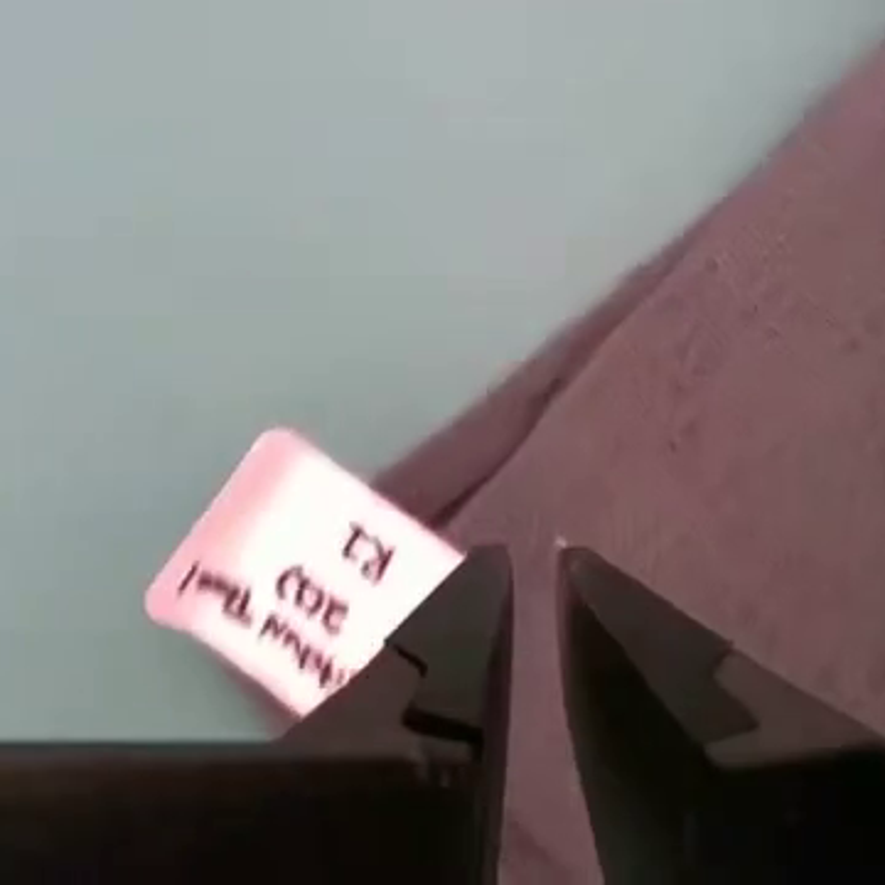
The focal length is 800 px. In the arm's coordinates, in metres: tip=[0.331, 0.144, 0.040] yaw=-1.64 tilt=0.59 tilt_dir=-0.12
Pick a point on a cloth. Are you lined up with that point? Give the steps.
Cloth: pixel (876, 426)
Spot straight below the gripper: (486, 596)
Gap right in the picture ~ 0.084 m
Gap up in the picture ~ 0.036 m
Picture right, in the arm's axes = (cos(yaw), sin(yaw)) = (cos(-1.64), sin(-1.64)) = (-0.069, -0.998)
Picture up, in the arm's axes = (-sin(yaw), cos(yaw)) = (0.998, -0.069)
Move = gap right * picture right + gap up * picture up = 0.084 * (-0.069, -0.998) + 0.036 * (0.998, -0.069) = (0.030, -0.086) m
Goal = tip + move = (0.331, 0.144) + (0.030, -0.086) = (0.361, 0.058) m
Distance to move = sqrt(0.030**2 + (-0.086)**2) = 0.091 m
Lined up (within 0.02 m)? 0.091 >= 0.02, so no
